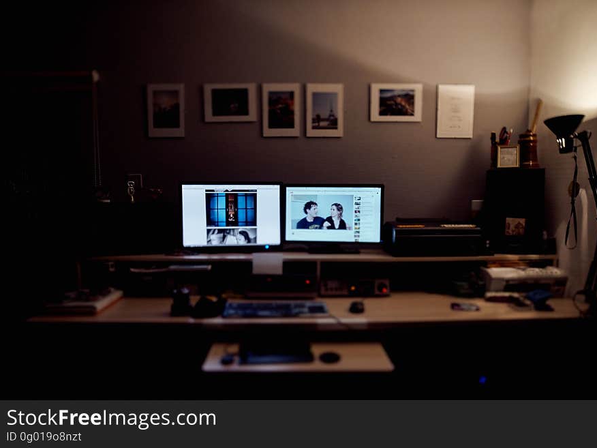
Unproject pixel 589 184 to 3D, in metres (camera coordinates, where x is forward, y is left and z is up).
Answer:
(1.93, -1.57, 0.21)

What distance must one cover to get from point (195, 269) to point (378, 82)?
1612 millimetres

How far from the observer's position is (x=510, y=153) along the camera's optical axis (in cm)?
214

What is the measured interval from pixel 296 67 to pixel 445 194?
4.15ft

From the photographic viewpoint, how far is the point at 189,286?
2.04 meters

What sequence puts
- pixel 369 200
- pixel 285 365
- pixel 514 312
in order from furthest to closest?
pixel 369 200
pixel 514 312
pixel 285 365

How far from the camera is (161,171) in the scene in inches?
91.5

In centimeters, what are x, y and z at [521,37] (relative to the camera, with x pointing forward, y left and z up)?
(232, -144, 120)

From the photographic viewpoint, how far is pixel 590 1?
1.90 metres

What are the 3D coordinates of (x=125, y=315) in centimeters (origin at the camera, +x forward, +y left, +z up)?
(170, 82, -43)

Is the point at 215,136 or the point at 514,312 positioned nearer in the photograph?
the point at 514,312

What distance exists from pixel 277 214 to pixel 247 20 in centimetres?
125

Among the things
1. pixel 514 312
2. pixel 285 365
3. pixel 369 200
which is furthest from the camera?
pixel 369 200

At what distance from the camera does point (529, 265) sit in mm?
2075

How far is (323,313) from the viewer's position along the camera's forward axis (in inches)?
66.2

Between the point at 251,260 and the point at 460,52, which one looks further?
the point at 460,52

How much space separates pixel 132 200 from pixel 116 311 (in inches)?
29.7

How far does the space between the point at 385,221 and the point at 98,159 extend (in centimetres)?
191

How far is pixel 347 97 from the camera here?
230 cm

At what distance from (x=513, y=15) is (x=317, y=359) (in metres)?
2.45

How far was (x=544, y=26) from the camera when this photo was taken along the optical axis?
2212mm

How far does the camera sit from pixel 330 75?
7.51ft
